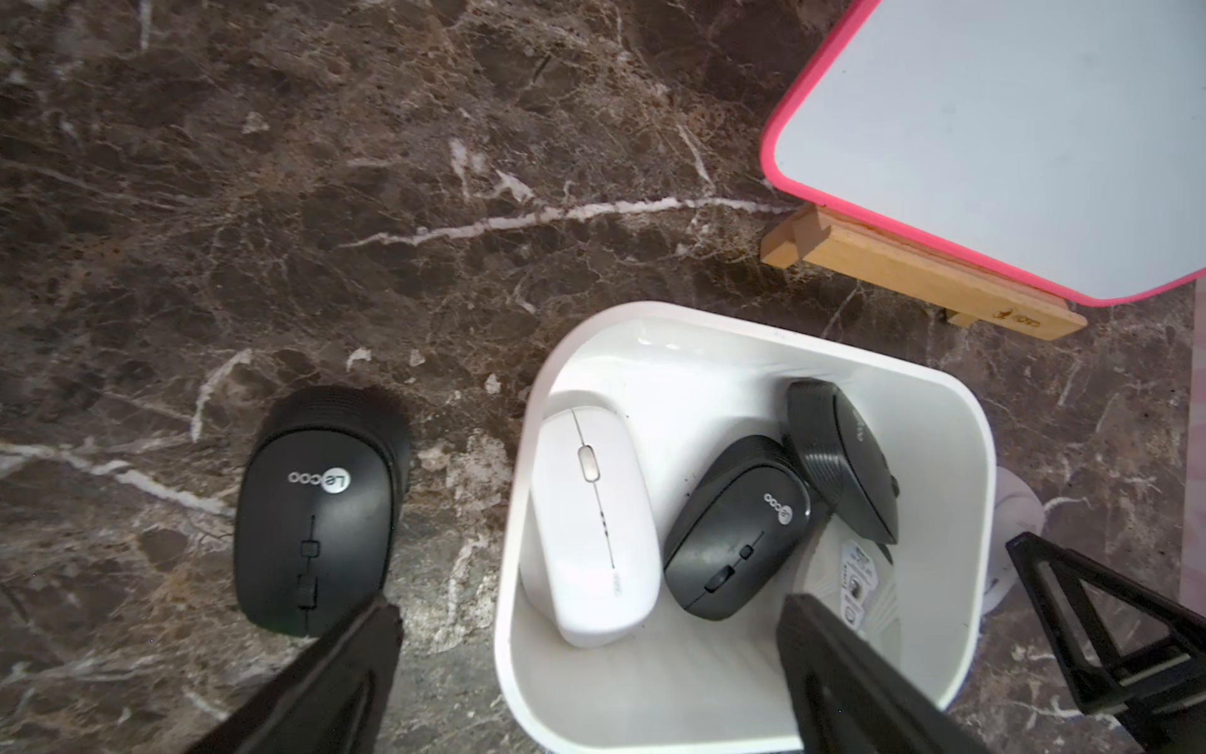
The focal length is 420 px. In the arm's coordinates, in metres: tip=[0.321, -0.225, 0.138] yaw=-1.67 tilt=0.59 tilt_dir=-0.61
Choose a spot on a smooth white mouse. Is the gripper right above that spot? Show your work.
Smooth white mouse: pixel (592, 582)
Where the gripper would land: (512, 491)
Gap right in the picture ≈ 0.030 m
Gap up in the picture ≈ -0.033 m
Picture right, in the arm's axes = (cos(yaw), sin(yaw)) = (cos(-1.67), sin(-1.67)) = (-0.099, -0.995)
Picture up, in the arm's axes = (-sin(yaw), cos(yaw)) = (0.995, -0.099)
Move = gap right · picture right + gap up · picture up = 0.030 · (-0.099, -0.995) + (-0.033) · (0.995, -0.099) = (-0.036, -0.027) m
New position = tip + move = (0.321, -0.225) + (-0.036, -0.027) = (0.285, -0.252) m
Length of the move = √((-0.036)² + (-0.027)²) = 0.045 m
Lined up (within 0.02 m)? 0.045 ≥ 0.02, so no
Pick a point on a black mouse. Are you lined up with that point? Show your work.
Black mouse: pixel (324, 477)
Where the gripper would land: (512, 491)
Gap right in the picture ≈ -0.076 m
Gap up in the picture ≈ 0.017 m
Picture right, in the arm's axes = (cos(yaw), sin(yaw)) = (cos(-1.67), sin(-1.67)) = (-0.099, -0.995)
Picture up, in the arm's axes = (-sin(yaw), cos(yaw)) = (0.995, -0.099)
Move = gap right · picture right + gap up · picture up = -0.076 · (-0.099, -0.995) + 0.017 · (0.995, -0.099) = (0.024, 0.074) m
New position = tip + move = (0.321, -0.225) + (0.024, 0.074) = (0.345, -0.151) m
Length of the move = √(0.024² + 0.074²) = 0.078 m
Lined up (within 0.02 m)? 0.078 ≥ 0.02, so no
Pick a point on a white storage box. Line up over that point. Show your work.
White storage box: pixel (684, 687)
Where the gripper would land: (512, 491)
Gap right in the picture ≈ 0.076 m
Gap up in the picture ≈ -0.083 m
Picture right, in the arm's axes = (cos(yaw), sin(yaw)) = (cos(-1.67), sin(-1.67)) = (-0.099, -0.995)
Picture up, in the arm's axes = (-sin(yaw), cos(yaw)) = (0.995, -0.099)
Move = gap right · picture right + gap up · picture up = 0.076 · (-0.099, -0.995) + (-0.083) · (0.995, -0.099) = (-0.090, -0.067) m
New position = tip + move = (0.321, -0.225) + (-0.090, -0.067) = (0.231, -0.292) m
Length of the move = √((-0.090)² + (-0.067)²) = 0.112 m
Lined up before moving (within 0.02 m)? 0.112 ≥ 0.02, so no
